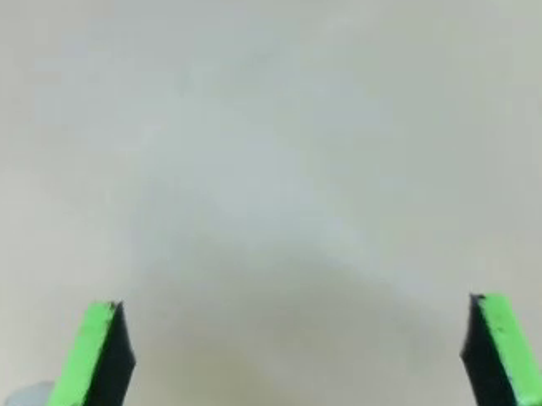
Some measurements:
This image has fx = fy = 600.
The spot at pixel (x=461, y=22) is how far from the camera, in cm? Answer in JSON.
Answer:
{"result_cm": 31.4}
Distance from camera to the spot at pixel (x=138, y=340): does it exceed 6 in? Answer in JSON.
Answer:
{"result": true}
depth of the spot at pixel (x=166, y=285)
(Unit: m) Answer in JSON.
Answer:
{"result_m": 0.289}
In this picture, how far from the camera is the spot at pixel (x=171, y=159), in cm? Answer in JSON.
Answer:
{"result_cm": 29.1}
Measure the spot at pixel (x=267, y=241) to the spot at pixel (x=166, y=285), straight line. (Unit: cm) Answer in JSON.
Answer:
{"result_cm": 5.4}
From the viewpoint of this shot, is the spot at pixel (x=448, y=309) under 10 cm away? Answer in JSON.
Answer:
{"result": false}
